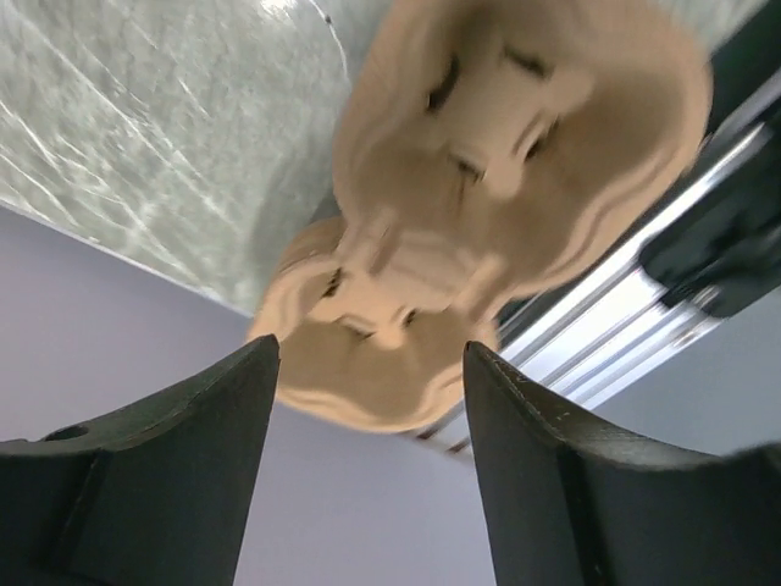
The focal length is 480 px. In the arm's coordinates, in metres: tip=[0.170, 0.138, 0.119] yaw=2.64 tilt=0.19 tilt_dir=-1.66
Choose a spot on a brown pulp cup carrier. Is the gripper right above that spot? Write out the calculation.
Brown pulp cup carrier: pixel (510, 131)
Where the gripper would land: (383, 266)
Offset right in the picture ≈ 0.046 m
Offset up in the picture ≈ 0.038 m
Picture right, in the arm's axes = (cos(yaw), sin(yaw)) = (cos(2.64), sin(2.64)) = (-0.877, 0.481)
Picture up, in the arm's axes = (-sin(yaw), cos(yaw)) = (-0.481, -0.877)
Move = offset right * picture right + offset up * picture up = 0.046 * (-0.877, 0.481) + 0.038 * (-0.481, -0.877) = (-0.059, -0.011) m
Target = tip + move = (0.170, 0.138) + (-0.059, -0.011) = (0.111, 0.127) m
Distance to move = sqrt((-0.059)^2 + (-0.011)^2) = 0.060 m
Lined up (within 0.02 m)? 0.060 >= 0.02, so no
